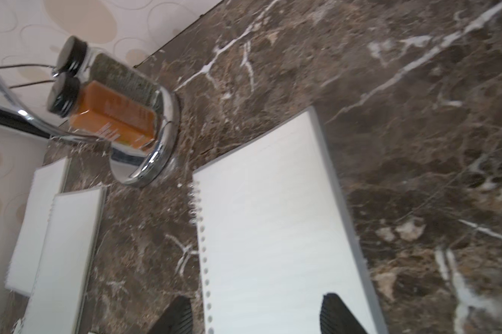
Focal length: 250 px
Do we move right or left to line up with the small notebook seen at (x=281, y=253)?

Hmm, right.

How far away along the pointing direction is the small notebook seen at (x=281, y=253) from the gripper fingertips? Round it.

Still 9 cm.

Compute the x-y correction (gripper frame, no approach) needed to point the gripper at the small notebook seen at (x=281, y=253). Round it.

Move 2 cm right and 7 cm down.

